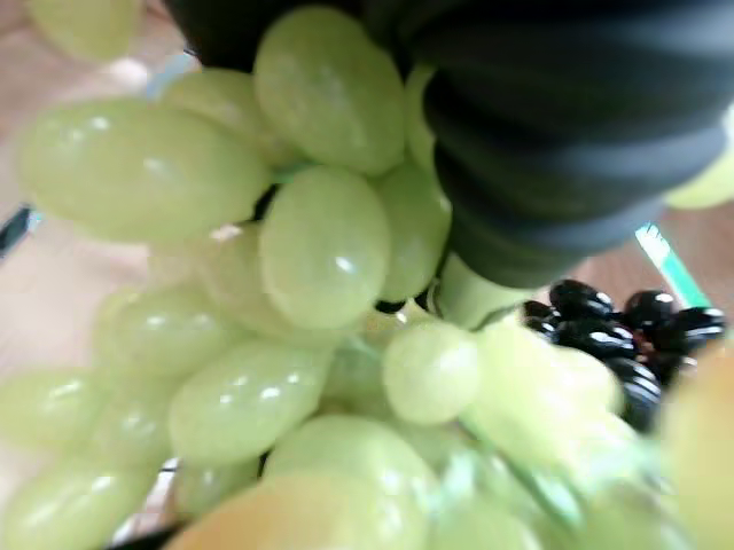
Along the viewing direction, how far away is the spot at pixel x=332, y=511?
Around 0.062 metres.
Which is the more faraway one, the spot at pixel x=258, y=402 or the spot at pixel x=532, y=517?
The more distant is the spot at pixel x=532, y=517.
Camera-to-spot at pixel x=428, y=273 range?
Roughly 0.087 metres.
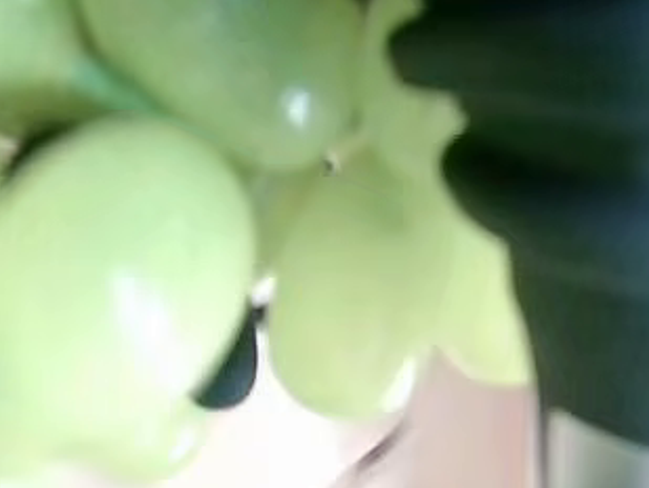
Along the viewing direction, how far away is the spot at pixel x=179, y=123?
Around 0.078 metres.
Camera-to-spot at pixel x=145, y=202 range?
Roughly 0.071 metres.
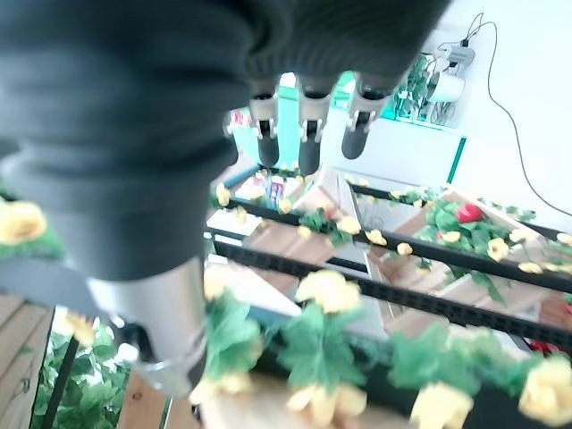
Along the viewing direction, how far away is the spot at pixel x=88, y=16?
Around 0.039 metres.
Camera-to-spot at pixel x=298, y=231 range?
Roughly 0.637 metres.
